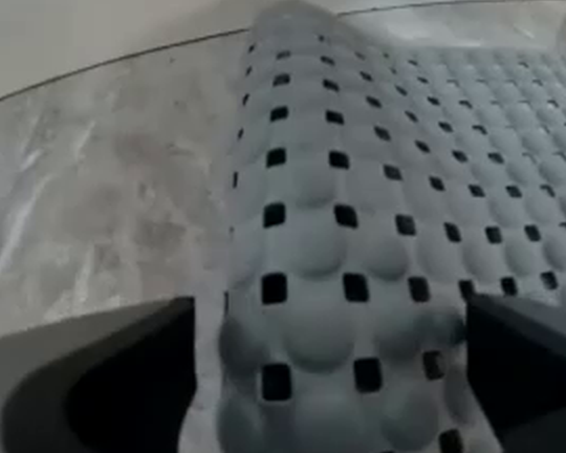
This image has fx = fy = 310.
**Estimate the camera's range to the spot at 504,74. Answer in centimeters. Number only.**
20.8

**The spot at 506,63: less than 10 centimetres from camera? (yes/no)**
no

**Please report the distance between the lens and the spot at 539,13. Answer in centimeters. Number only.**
26.0

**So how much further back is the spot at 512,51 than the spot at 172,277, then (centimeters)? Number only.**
4.3

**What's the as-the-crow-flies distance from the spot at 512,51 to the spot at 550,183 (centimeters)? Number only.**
20.5

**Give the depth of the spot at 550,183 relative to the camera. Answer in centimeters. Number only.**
11.7

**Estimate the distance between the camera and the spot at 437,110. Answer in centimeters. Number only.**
18.0

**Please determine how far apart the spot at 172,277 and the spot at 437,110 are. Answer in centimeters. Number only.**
19.1

